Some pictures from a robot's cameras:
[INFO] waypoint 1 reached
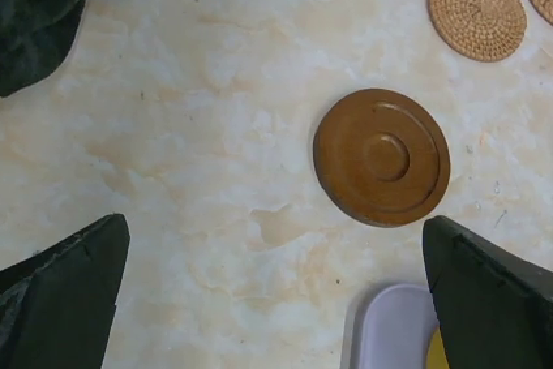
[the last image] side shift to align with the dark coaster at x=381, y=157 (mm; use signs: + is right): +80
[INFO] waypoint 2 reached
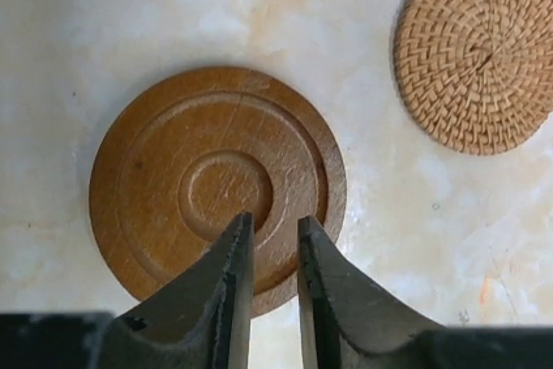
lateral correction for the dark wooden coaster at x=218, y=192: left
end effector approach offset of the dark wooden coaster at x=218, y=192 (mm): 49
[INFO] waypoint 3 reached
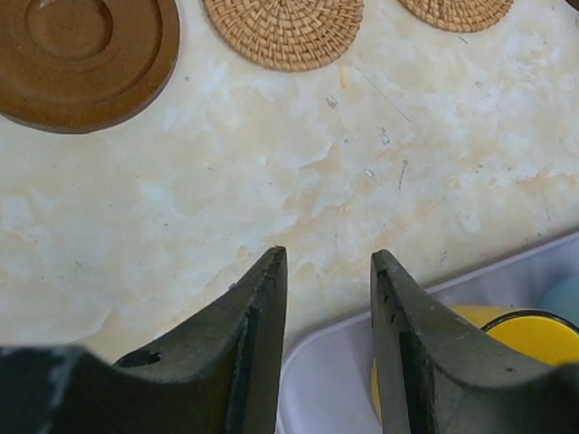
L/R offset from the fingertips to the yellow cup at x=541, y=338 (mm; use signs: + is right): +96
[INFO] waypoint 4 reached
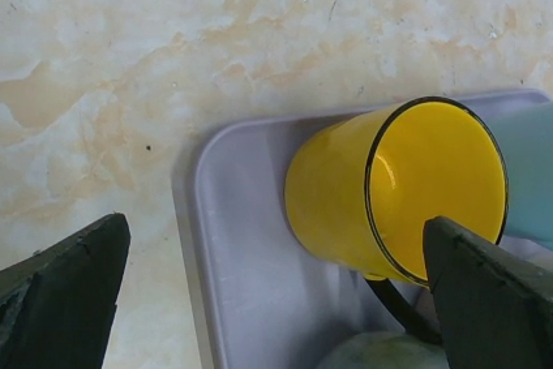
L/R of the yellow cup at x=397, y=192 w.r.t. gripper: right
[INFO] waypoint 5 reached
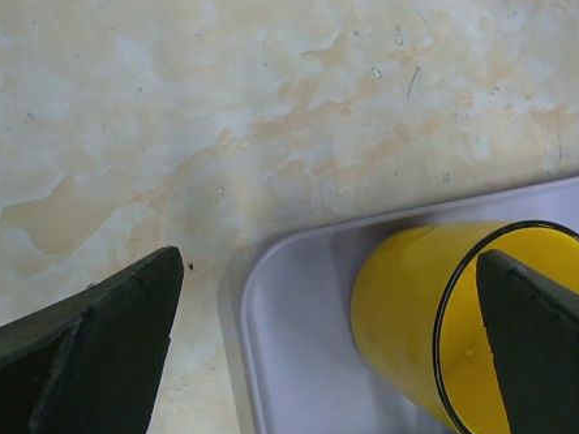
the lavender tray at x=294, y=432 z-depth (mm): 238
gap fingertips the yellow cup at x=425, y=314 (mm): 51
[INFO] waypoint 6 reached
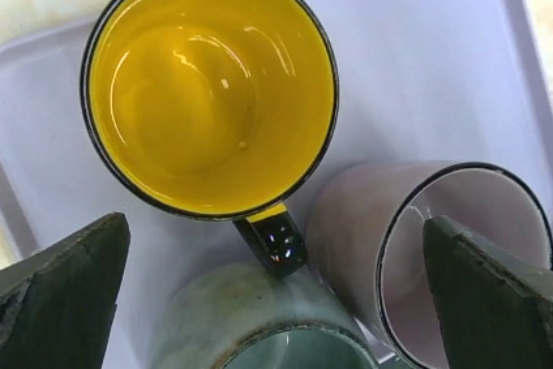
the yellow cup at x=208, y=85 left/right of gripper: left
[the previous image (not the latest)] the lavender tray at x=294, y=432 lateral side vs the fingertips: left
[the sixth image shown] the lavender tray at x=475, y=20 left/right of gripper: right
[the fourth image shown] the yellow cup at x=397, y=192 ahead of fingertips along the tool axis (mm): 108
